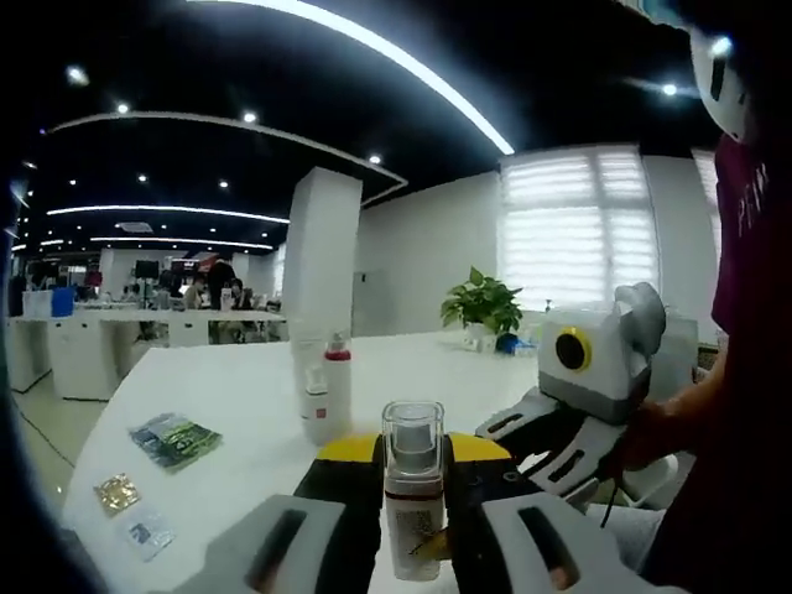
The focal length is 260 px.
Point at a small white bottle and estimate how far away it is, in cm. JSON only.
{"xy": [411, 423], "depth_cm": 10.4}
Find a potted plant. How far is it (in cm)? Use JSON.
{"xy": [483, 303], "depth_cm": 109.4}
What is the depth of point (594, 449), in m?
0.10
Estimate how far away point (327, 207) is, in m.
2.71
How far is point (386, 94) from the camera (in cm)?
167.0
